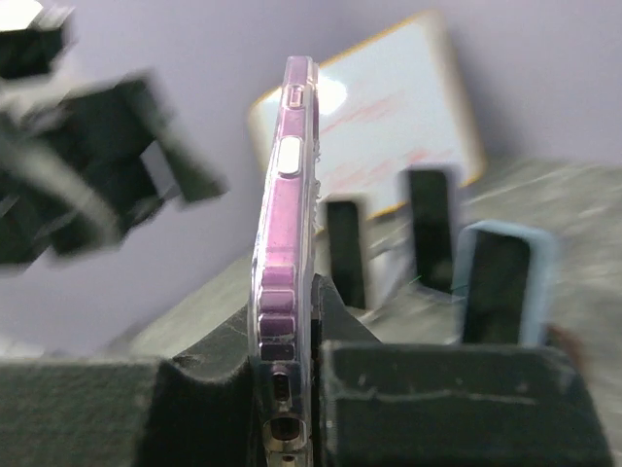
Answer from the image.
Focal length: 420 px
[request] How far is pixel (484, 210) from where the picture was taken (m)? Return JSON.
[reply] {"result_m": 0.592}
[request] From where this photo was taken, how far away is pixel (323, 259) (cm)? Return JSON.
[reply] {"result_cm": 55.8}
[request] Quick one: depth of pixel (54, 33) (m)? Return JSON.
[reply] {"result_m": 0.259}
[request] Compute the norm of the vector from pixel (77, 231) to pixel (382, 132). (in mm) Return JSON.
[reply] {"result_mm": 521}
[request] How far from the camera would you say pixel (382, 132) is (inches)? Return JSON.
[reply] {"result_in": 26.8}
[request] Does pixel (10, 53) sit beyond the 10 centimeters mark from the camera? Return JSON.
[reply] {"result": true}
